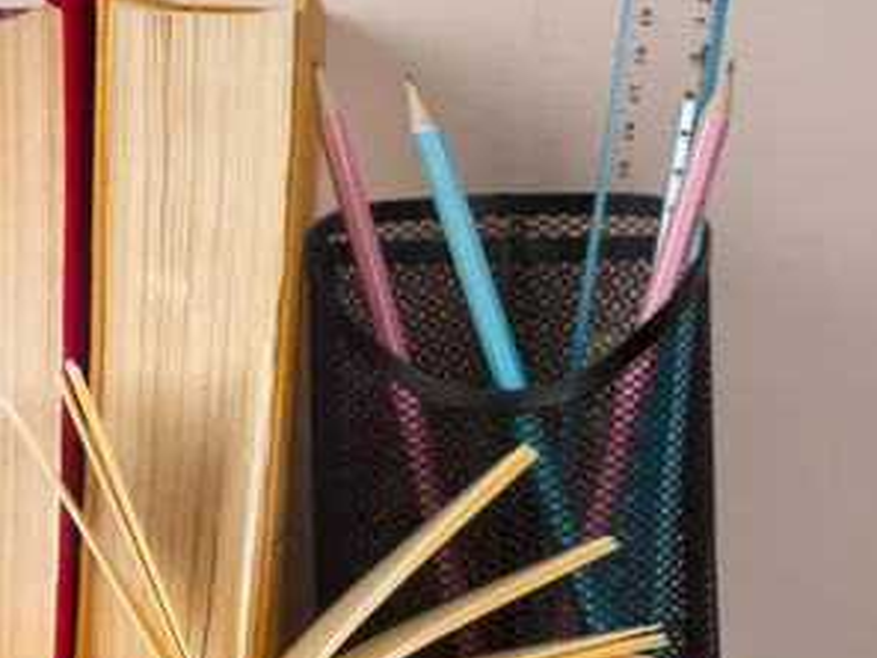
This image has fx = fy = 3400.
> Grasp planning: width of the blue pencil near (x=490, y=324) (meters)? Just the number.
0.007
